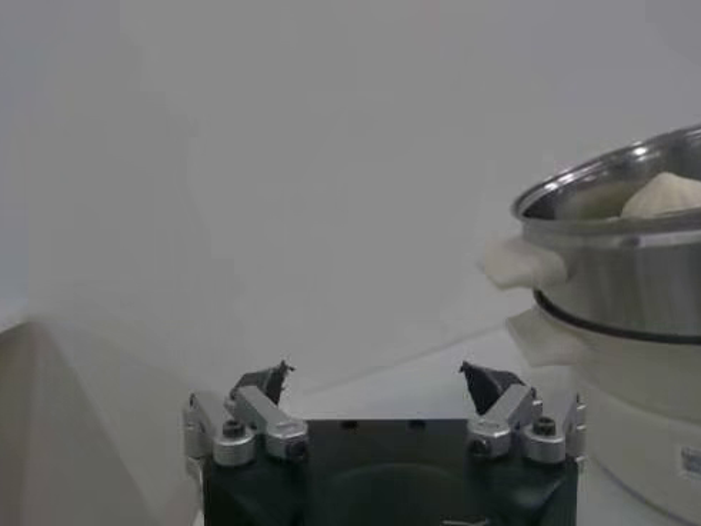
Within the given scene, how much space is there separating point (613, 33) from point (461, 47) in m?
0.199

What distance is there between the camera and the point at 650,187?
39.1 cm

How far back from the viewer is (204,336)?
670mm

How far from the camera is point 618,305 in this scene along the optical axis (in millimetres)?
275

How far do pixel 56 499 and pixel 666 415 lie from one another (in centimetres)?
82.7

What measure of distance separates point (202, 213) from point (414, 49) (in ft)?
1.155

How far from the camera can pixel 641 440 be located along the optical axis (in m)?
0.308

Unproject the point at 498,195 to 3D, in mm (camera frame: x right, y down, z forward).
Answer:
(205, -94, 650)

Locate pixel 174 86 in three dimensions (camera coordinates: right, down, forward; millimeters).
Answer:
(-224, -225, 597)

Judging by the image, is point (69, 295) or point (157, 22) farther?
point (69, 295)

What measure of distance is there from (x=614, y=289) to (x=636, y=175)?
0.685ft

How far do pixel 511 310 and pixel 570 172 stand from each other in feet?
0.996

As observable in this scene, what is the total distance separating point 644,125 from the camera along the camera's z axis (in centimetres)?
63.6

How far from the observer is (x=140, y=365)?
674mm

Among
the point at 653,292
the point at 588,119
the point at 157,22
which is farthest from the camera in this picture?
the point at 588,119

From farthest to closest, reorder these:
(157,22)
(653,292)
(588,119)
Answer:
1. (588,119)
2. (157,22)
3. (653,292)

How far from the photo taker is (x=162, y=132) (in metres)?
0.608

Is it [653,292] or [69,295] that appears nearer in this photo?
[653,292]

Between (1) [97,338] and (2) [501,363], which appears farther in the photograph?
(1) [97,338]

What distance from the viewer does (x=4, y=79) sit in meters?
0.584

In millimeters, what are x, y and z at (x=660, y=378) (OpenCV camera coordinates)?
(181, 67, 272)

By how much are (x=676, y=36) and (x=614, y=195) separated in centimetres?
34.7

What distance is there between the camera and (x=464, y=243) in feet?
2.172
